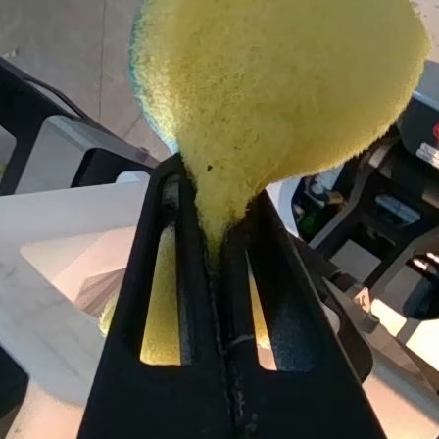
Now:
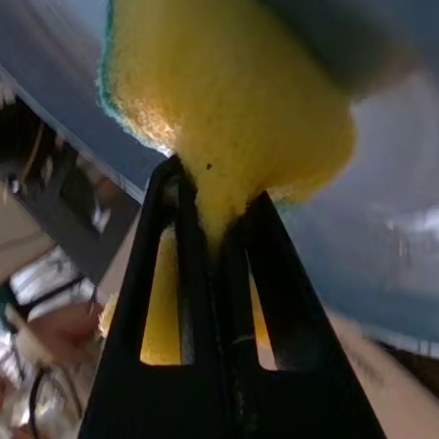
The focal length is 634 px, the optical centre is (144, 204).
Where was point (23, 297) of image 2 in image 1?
out of view
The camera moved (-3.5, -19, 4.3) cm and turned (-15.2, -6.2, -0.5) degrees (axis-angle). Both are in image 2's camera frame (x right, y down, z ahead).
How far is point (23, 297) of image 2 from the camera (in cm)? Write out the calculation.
Same point in image 1: out of view, so can't triangulate
Depth: about 218.3 cm
